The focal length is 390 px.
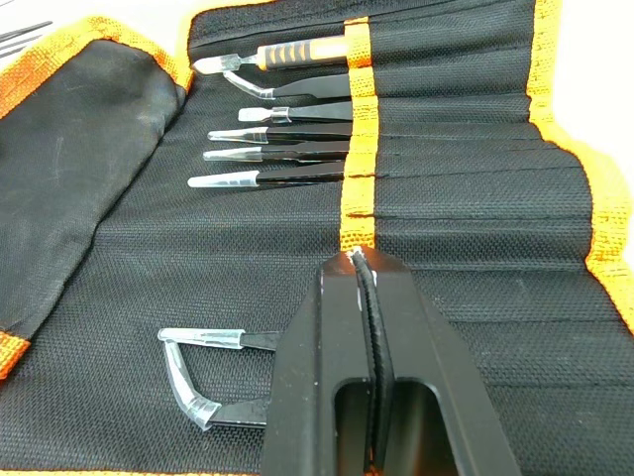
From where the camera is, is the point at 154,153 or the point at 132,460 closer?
the point at 132,460

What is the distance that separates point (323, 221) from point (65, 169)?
0.329 feet

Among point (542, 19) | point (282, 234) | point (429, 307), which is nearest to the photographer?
point (429, 307)

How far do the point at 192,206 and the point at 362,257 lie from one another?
0.067 m

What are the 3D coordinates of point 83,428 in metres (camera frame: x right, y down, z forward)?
(-0.055, 0.046, 0.090)

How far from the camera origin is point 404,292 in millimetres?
75

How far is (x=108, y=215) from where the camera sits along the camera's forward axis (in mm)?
140

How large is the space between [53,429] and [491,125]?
0.551 ft

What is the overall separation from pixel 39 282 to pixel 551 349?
14.3 cm

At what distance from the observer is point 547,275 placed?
0.105m

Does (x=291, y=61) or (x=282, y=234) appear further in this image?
(x=291, y=61)

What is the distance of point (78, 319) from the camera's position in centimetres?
11.0

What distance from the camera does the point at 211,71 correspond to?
7.16 inches

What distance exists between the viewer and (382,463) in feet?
0.209

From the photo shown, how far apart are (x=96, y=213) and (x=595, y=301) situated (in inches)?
6.16

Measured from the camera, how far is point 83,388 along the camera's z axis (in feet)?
0.319

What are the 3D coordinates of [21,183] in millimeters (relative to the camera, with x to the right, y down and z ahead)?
(-103, -17, 132)

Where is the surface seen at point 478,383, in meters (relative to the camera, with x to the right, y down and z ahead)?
(0.025, 0.023, 0.059)

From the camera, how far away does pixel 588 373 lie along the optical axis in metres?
0.086

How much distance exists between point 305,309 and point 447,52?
13.0 cm

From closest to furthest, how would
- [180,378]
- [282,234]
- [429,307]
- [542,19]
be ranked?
[429,307], [180,378], [282,234], [542,19]

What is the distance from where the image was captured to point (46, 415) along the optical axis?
0.305ft
